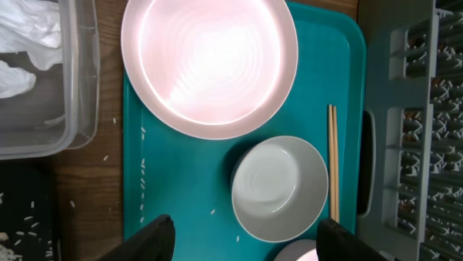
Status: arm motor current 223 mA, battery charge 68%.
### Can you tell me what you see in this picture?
I see pale dishes and a pair of thin sticks on a teal surface, with a clear bin holding white cloth on the left and a grey slatted container on the right.

### What's the depth to the white bowl at column 278, row 189? (Unit: inches) Just the number.
12.7

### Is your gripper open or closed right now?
It's open.

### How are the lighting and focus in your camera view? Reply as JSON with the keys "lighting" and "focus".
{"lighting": "adequate, with some dark areas near the edges", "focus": "slightly soft"}

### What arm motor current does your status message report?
223 mA

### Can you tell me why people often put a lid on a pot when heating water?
A lid traps heat and steam, so the water boils faster.

### What's the left-right, up-down, front-back correction to get the jaws on the napkin at column 27, row 38? (Unit: inches)
7.1 left, 2.2 up and 5.8 forward

